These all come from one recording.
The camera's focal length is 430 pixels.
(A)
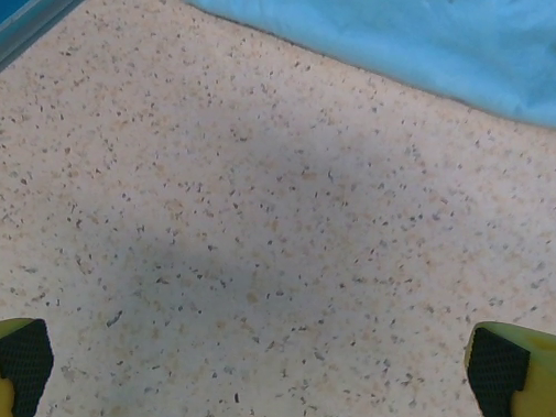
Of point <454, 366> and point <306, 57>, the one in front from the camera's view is point <454, 366>.
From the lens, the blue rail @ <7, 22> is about 0.24 m away.
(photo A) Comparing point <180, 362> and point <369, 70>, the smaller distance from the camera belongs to point <180, 362>.
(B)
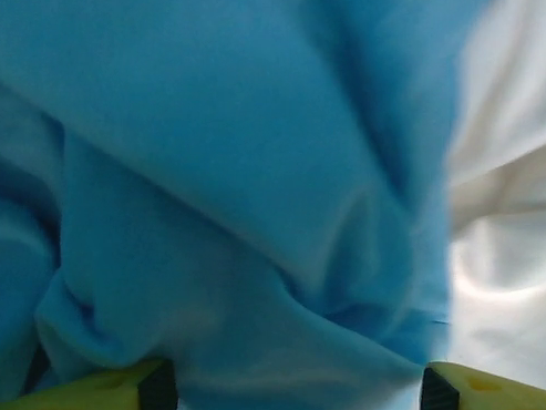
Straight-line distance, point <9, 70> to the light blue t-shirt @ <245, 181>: 0.04 m.
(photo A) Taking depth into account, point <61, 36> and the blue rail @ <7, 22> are 0.04 m apart.
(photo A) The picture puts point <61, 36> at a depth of 0.24 m.
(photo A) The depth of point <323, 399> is 0.17 m.
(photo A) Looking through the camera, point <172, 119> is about 0.22 m away.
